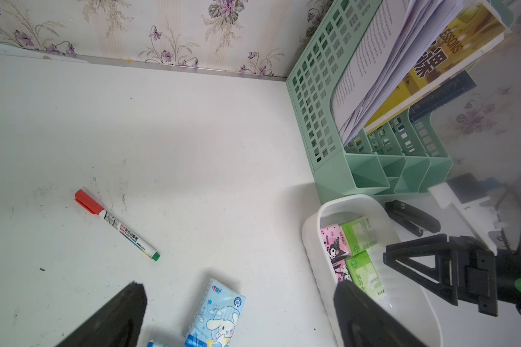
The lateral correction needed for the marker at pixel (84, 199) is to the left.
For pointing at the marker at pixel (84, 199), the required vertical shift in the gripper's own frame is down.
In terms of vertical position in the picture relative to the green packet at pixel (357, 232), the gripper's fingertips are further down.
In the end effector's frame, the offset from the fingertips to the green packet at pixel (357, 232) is 21.2 cm right, 16.2 cm down and 22.2 cm forward.
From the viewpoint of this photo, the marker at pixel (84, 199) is 28.0 cm away.
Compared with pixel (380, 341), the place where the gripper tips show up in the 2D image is higher.
